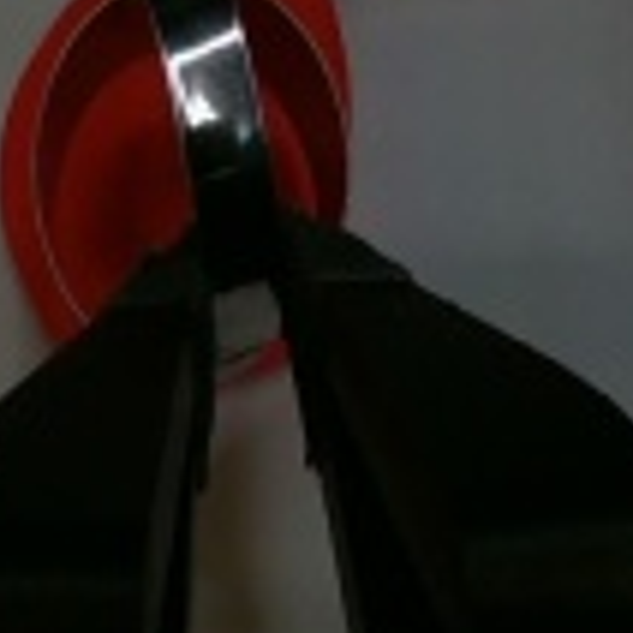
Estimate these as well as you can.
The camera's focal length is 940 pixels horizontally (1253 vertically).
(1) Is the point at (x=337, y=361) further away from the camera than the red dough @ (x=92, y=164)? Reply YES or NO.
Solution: NO.
